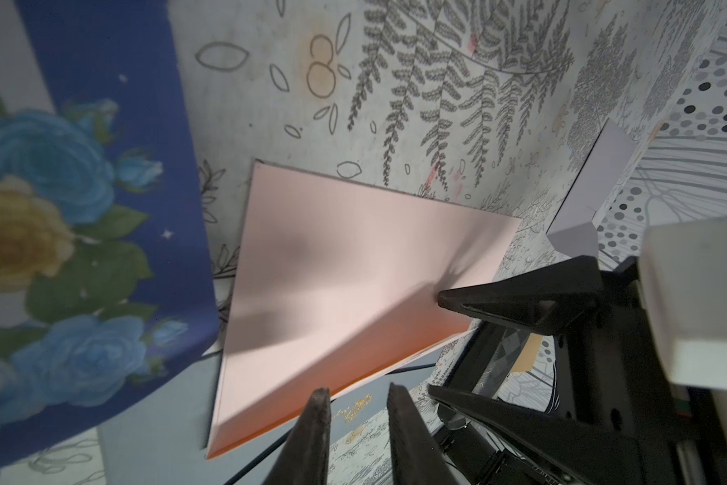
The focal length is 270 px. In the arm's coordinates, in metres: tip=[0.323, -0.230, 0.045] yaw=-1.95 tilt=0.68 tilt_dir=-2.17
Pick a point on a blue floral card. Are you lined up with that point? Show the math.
Blue floral card: at (68, 211)
Spot straight below the gripper: (308, 334)
Error right in the image ≈ -0.045 m
Error up in the image ≈ 0.072 m
Image right, in the arm's axes = (cos(yaw), sin(yaw)) = (cos(-1.95), sin(-1.95)) = (-0.370, -0.929)
Image up, in the arm's axes = (-sin(yaw), cos(yaw)) = (0.929, -0.370)
Move = error right × image right + error up × image up = -0.045 × (-0.370, -0.929) + 0.072 × (0.929, -0.370) = (0.084, 0.015) m
Target = tip + move = (0.323, -0.230) + (0.084, 0.015) = (0.407, -0.215) m
Distance to move = √(0.084² + 0.015²) = 0.085 m
Lined up (within 0.02 m)? 0.085 ≥ 0.02, so no
